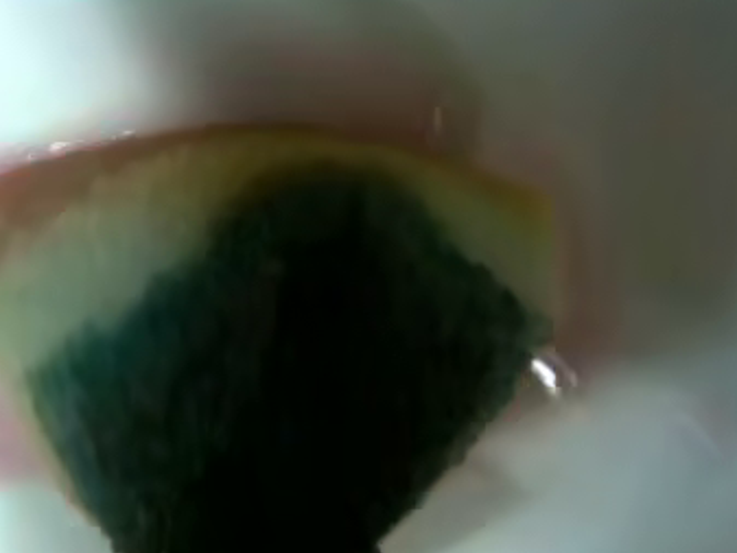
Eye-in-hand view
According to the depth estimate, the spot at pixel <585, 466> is 0.122 meters from the camera.
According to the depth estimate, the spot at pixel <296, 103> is 0.070 meters from the camera.
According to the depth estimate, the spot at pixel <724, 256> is 0.105 meters from the camera.
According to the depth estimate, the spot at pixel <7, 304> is 0.071 meters from the camera.
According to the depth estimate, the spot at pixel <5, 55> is 0.057 meters from the camera.
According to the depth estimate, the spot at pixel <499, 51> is 0.075 meters from the camera.
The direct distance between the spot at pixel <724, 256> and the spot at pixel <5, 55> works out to 0.095 meters.
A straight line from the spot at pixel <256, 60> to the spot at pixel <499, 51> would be 0.026 meters long.
